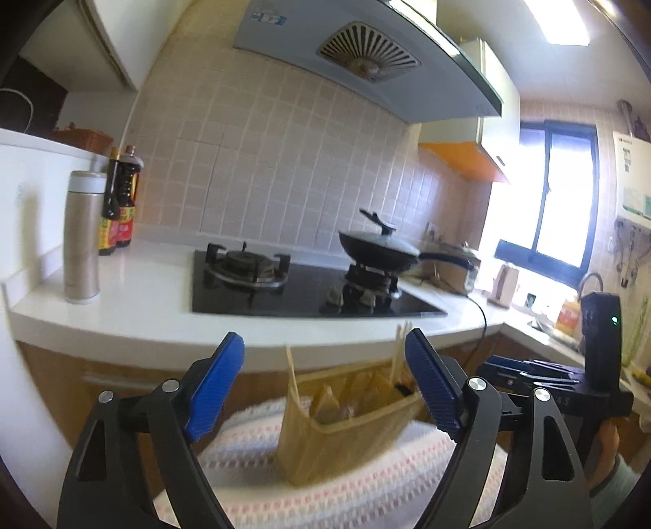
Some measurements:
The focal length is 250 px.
If I drew a straight line from the spot at [491, 343] to the spot at [500, 283], how long would it be? Measure in m. No need to be exact.
That's roughly 0.45 meters.

Roughly how far is the spot at [521, 230] from the spot at [445, 116] in the actual scene? Measure in m. No need to be exact.
Somewhere around 1.00 meters.

If I drew a straight line from the spot at [442, 112] to the spot at [256, 283], how long would it be? Measure in m. No need to be exact.
I get 0.99 meters.

How far into the scene is the spot at [491, 343], counting from the camera? Measure in m. No need to be exact.
It's 0.85 meters away.

farther from camera: the spot at [205, 311] than the spot at [442, 112]? Return a boolean.
false

ok so the spot at [256, 283] and the spot at [500, 283], which one is further away from the camera in this shot
The spot at [500, 283] is further away.

Along the camera's viewing axis, how much farther is the spot at [521, 230] than the spot at [445, 116]? Measure in m. No need to be exact.
It's 0.45 meters farther away.

